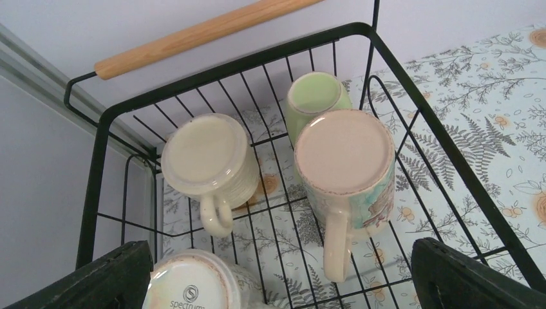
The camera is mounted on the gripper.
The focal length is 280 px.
**Which one's further back, the spot at (105,67) or the spot at (161,295)? Answer in a sentence.**
It's the spot at (105,67).

**Can you see the rack?**
Yes

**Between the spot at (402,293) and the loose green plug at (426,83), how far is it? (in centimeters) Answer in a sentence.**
I don't see the loose green plug anywhere in the frame.

**how far between the tall mug at (344,161) and the spot at (210,149)
(in centimeters) Answer in a sentence.**
I get 15.9 cm.

